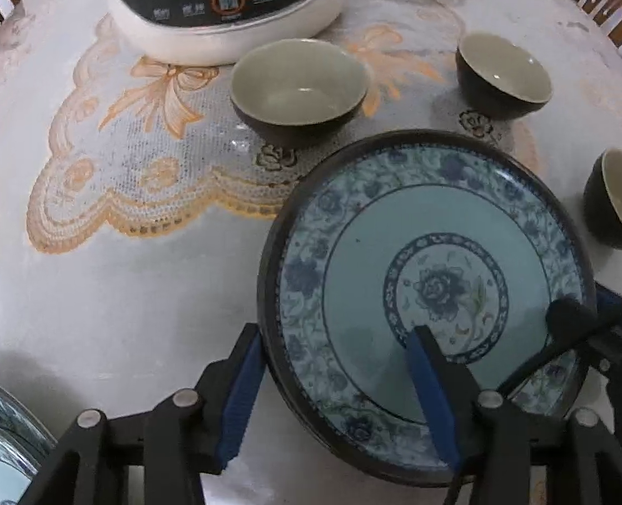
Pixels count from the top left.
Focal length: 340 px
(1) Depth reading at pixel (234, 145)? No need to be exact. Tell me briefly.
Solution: Roughly 156 mm.
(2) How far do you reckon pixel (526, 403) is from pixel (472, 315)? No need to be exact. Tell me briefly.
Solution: approx 47 mm
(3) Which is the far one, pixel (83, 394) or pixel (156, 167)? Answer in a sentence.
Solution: The farther one is pixel (156, 167).
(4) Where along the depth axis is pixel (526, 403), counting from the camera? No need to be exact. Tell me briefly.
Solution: Maybe 111 mm.
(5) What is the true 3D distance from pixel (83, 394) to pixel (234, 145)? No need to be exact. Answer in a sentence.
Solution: They're about 137 mm apart.
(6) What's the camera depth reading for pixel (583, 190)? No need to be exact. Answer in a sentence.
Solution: The camera is 149 mm from pixel (583, 190).
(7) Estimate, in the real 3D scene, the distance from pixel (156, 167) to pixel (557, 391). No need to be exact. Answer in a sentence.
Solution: It comes to 213 mm.
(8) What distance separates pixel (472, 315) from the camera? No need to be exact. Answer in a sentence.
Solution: That's 124 mm.
